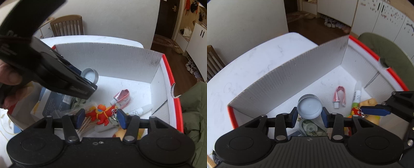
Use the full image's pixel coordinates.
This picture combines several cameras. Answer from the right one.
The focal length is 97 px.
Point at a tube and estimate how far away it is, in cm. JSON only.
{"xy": [336, 98], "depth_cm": 20.0}
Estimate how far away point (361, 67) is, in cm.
20.3
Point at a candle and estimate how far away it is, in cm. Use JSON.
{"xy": [309, 108], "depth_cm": 14.4}
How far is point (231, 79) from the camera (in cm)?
25.2
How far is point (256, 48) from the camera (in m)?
0.32
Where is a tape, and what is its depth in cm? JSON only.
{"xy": [312, 129], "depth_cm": 17.6}
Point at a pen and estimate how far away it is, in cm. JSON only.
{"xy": [357, 93], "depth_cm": 20.9}
